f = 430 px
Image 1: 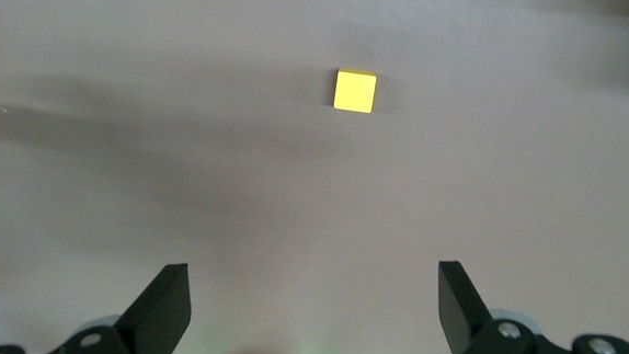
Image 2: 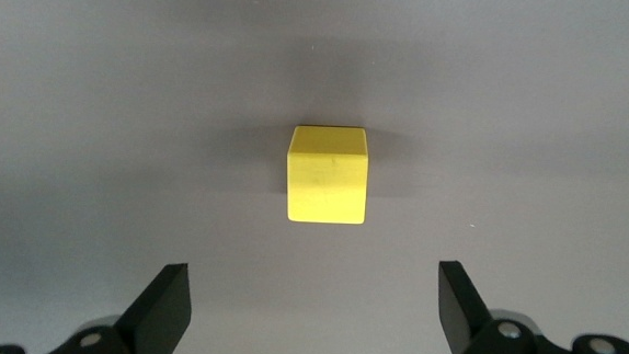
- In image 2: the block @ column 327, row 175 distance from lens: 0.26 meters
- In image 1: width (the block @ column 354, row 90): 0.05 meters
